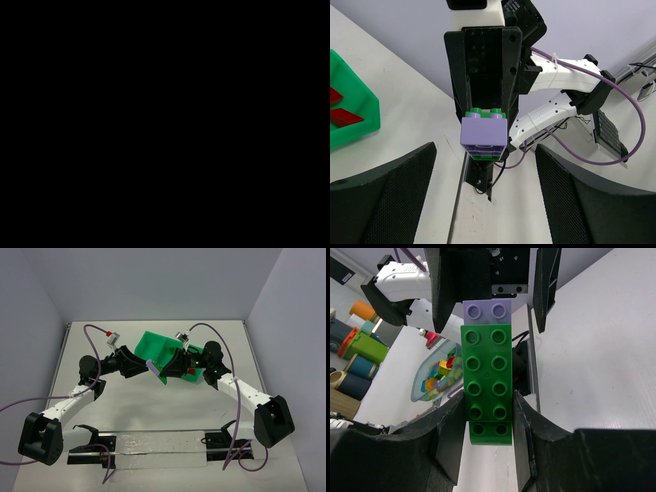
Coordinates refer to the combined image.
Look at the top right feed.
**How far is the smooth lavender brick at pixel <484, 133> from me, looking through this camera? I need it in m.**
0.135

